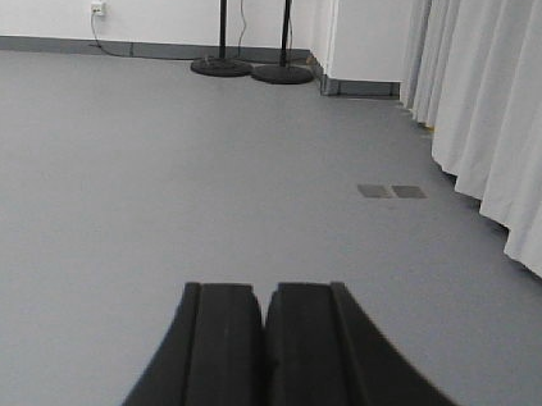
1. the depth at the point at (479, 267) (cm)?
In camera coordinates, the point at (479, 267) has a depth of 197.3 cm.
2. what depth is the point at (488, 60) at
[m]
The z-distance from the camera to the point at (488, 60) is 2.193 m.
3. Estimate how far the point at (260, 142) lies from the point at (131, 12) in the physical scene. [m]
In the real scene, the point at (131, 12) and the point at (260, 142) are separated by 1.725 m, point to point.
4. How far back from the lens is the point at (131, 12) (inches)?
From the viewpoint of this photo, the point at (131, 12) is 157.2 in away.
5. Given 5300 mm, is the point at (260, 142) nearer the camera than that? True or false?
True
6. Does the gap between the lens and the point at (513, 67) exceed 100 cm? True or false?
True
